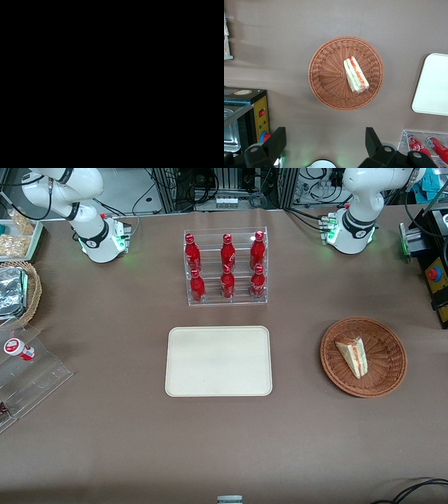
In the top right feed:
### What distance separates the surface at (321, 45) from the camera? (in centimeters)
49.8 cm.

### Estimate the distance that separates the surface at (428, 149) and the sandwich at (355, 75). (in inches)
20.9 in.

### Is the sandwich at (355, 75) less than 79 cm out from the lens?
Yes.

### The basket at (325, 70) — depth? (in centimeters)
56.4 cm.

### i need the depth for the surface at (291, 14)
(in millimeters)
519 mm.

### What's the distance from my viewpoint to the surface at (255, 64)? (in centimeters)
57.2 cm.

